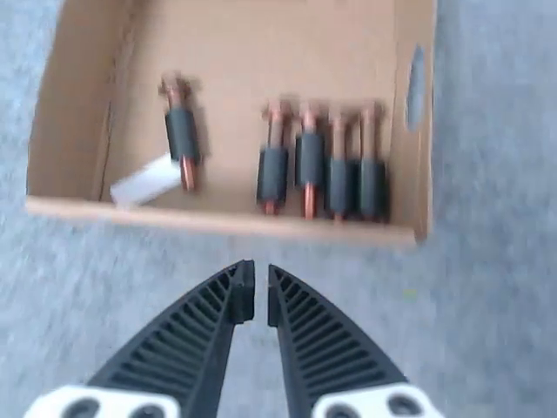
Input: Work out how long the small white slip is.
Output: 46 millimeters
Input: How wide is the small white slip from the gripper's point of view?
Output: 21 millimeters
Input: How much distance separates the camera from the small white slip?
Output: 250 millimeters
